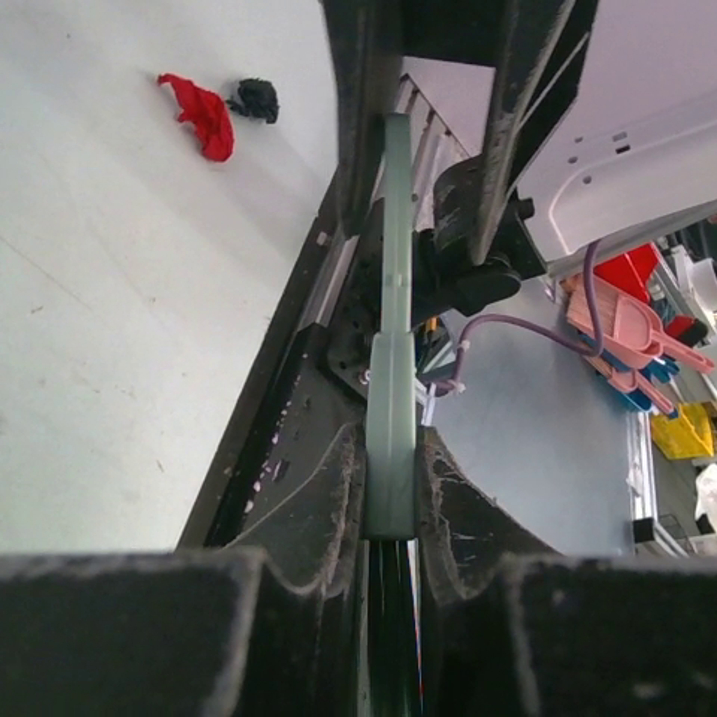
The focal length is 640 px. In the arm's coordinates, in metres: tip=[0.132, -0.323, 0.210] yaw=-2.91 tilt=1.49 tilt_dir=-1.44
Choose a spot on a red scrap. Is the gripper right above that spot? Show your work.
Red scrap: pixel (203, 111)
Where the gripper would land: (31, 578)
Offset right in the picture ≈ 0.012 m
Offset up in the picture ≈ 0.289 m
Picture right, in the arm's axes = (cos(yaw), sin(yaw)) = (cos(-2.91), sin(-2.91)) = (-0.973, -0.230)
Picture up, in the arm's axes = (-sin(yaw), cos(yaw)) = (0.230, -0.973)
Move = offset right × picture right + offset up × picture up = 0.012 × (-0.973, -0.230) + 0.289 × (0.230, -0.973) = (0.055, -0.284) m
New position = tip + move = (0.132, -0.323) + (0.055, -0.284) = (0.187, -0.607) m
Distance to move = √(0.055² + (-0.284)²) = 0.289 m
Lined up (within 0.02 m)? 0.289 ≥ 0.02, so no
